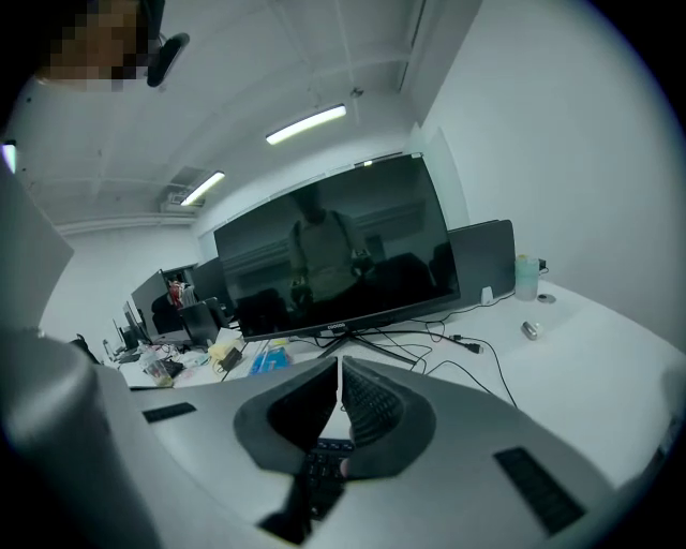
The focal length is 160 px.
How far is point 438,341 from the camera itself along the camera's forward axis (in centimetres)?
35.9

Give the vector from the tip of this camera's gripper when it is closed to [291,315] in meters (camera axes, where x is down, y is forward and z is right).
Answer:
(0.042, 0.290, -0.124)

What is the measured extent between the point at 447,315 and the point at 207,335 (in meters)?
1.044

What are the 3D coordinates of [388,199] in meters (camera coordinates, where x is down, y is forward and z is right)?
(-0.172, 0.329, 0.101)

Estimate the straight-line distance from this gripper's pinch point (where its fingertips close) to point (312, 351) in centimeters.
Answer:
42.7

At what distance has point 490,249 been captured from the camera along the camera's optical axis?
37.8 cm

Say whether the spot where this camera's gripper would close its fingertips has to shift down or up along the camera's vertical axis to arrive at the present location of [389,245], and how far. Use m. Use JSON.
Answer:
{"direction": "up", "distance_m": 0.125}

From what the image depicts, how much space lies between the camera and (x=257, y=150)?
245.5cm

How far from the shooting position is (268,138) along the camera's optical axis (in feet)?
5.690

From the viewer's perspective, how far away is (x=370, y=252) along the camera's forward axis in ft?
1.143

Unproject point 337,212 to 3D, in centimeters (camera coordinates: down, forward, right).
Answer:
(-14.7, 34.8, -1.2)

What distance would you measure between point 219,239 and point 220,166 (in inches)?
153.62

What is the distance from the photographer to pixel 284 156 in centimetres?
246.9

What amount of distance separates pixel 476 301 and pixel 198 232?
4874 millimetres

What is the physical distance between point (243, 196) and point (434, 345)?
12.273 feet

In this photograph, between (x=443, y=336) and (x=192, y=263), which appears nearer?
(x=443, y=336)

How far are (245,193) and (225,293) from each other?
113.82 inches

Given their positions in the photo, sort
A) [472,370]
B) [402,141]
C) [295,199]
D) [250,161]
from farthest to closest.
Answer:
[250,161] > [402,141] > [295,199] > [472,370]

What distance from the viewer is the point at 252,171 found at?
2594 mm

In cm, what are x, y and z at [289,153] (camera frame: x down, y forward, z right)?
(-226.6, 244.9, -95.4)

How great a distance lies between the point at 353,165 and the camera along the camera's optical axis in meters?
2.415

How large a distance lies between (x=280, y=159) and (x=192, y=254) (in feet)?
10.045

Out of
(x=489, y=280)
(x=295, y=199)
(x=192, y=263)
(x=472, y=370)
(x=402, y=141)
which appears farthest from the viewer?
(x=192, y=263)

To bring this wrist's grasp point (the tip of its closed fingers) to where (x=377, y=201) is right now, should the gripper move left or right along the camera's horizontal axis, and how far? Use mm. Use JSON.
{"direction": "right", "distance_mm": 85}

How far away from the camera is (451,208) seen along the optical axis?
175.6 centimetres

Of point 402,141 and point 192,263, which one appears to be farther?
point 192,263

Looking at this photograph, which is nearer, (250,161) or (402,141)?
(402,141)
